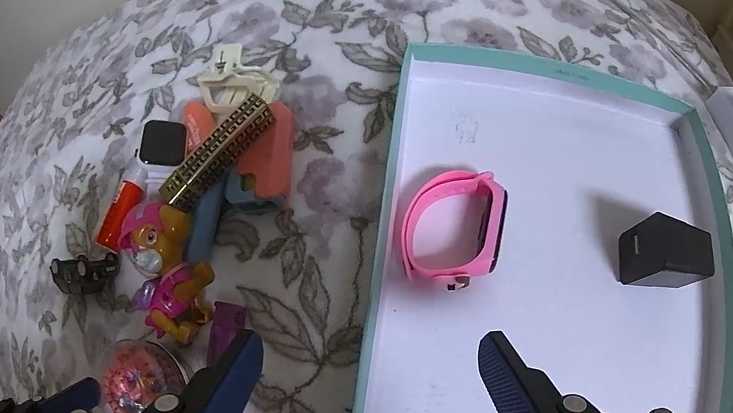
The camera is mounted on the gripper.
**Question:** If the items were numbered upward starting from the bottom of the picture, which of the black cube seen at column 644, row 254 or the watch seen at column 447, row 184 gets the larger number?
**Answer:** the watch

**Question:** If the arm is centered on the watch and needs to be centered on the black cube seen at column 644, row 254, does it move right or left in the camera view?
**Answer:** right

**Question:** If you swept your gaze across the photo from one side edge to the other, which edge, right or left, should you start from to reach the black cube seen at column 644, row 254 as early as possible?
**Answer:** right

